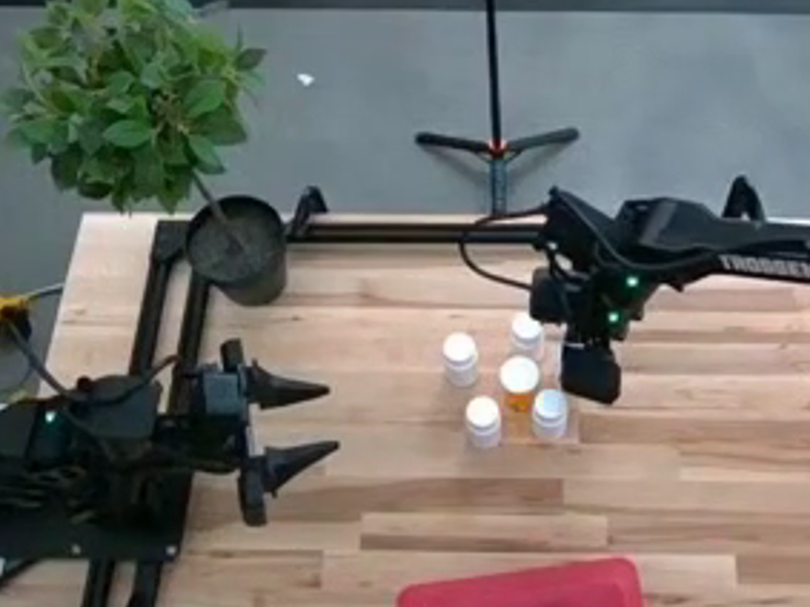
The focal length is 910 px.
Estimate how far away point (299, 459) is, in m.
0.863
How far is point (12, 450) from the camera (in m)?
0.810
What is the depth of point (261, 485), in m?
0.825
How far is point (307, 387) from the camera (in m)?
0.906
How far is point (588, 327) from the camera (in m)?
0.966
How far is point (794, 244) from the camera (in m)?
0.759
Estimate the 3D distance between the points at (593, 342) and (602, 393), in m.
0.060
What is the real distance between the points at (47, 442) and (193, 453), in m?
0.124
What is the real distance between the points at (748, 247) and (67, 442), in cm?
62.7
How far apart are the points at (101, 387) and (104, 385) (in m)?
0.003
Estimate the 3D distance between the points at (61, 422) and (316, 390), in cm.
23.0
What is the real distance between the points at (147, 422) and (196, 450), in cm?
8.5
